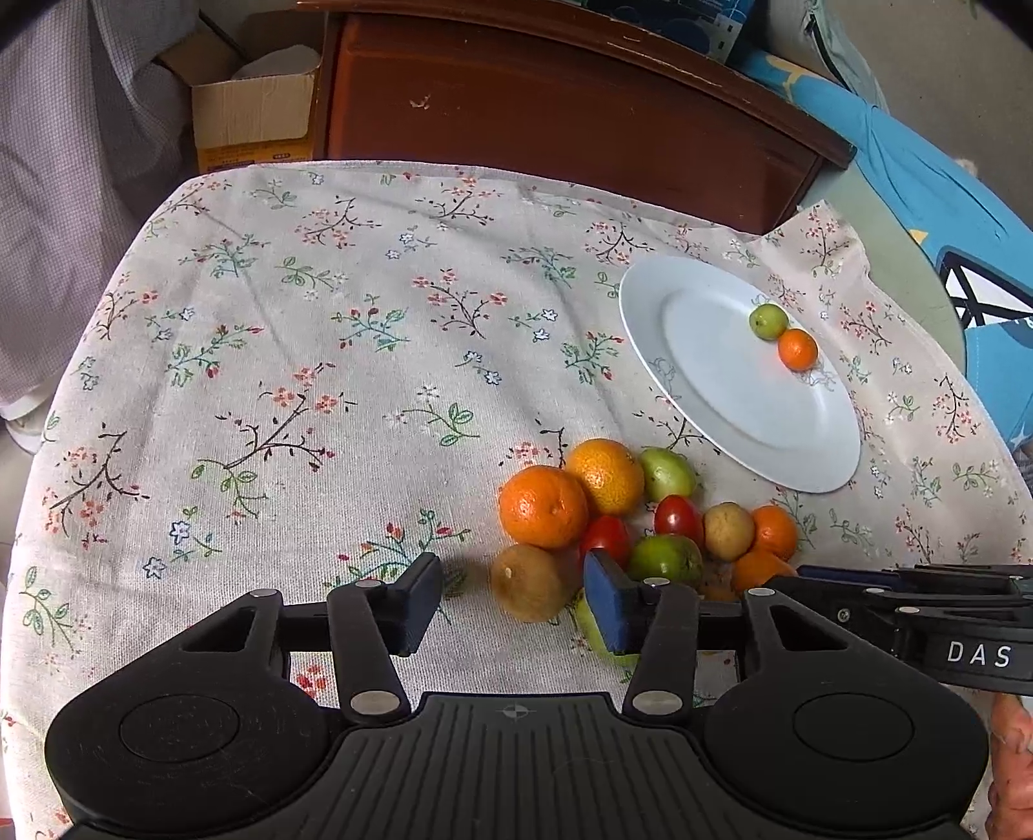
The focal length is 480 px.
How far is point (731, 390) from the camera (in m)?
0.279
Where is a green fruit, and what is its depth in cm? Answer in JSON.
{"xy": [665, 555], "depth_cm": 16.9}
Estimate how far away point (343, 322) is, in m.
0.232
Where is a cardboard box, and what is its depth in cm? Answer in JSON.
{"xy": [245, 121], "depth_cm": 32.6}
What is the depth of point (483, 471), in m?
0.204
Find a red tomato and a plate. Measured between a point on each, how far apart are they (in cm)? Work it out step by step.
Red tomato: pixel (607, 529), depth ≈ 18.3 cm
Plate: pixel (791, 427), depth ≈ 27.7 cm
Difference in the image plane ≈ 14.9 cm
Depth difference = 27.7 - 18.3 = 9.4 cm
Distance = sqrt(difference in the image plane^2 + depth difference^2) = sqrt(14.9^2 + 9.4^2) = 17.6 cm
